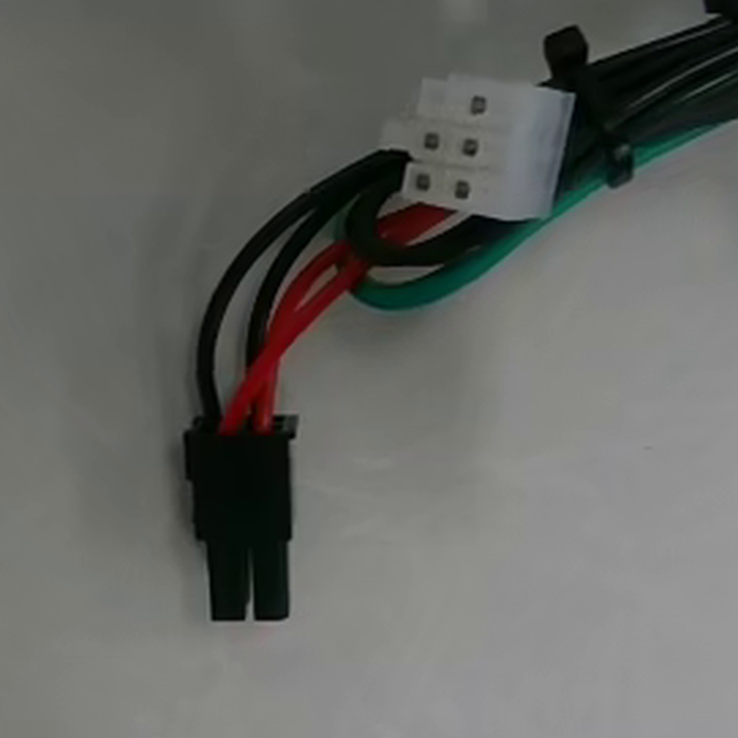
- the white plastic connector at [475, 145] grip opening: 13 millimetres
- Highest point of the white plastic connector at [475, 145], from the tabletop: 35 millimetres
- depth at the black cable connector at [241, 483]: 136 millimetres
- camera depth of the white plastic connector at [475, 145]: 108 millimetres
